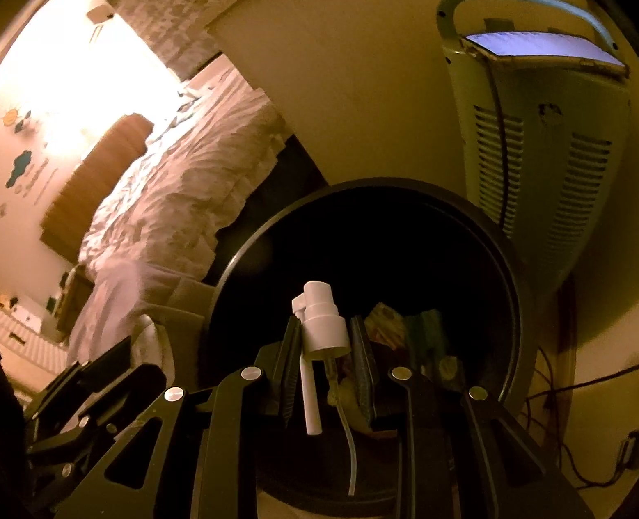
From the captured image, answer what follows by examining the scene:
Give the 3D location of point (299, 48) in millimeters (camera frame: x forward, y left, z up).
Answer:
(273, 30, 306)

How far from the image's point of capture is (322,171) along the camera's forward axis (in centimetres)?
52.5

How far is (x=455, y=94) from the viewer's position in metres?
0.197

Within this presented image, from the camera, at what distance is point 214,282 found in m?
0.550

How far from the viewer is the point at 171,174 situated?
63.4cm

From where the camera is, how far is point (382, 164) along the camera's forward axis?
44.7cm

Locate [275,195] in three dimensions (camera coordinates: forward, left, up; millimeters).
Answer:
(748, 134, 196)

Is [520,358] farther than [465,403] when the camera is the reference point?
Yes

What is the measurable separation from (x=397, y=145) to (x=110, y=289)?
504mm

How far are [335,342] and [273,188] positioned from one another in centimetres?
69.6

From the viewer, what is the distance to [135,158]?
1881 millimetres

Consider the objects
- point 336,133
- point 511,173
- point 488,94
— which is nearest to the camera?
point 488,94

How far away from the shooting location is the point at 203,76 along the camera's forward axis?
144.1 centimetres

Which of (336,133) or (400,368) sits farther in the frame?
(336,133)

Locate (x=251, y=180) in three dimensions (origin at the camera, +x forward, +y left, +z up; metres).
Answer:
(0.657, 0.185, 0.217)

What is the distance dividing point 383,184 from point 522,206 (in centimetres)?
16.1

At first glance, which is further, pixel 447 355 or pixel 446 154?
pixel 446 154

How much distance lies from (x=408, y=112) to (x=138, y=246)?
63.5 centimetres

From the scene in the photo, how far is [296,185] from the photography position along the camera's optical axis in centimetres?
83.4

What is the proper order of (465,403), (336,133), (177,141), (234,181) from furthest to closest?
(177,141) > (234,181) > (336,133) > (465,403)

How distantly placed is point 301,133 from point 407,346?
41.0 centimetres

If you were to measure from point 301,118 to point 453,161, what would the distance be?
0.906 feet

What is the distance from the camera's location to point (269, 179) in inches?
28.42
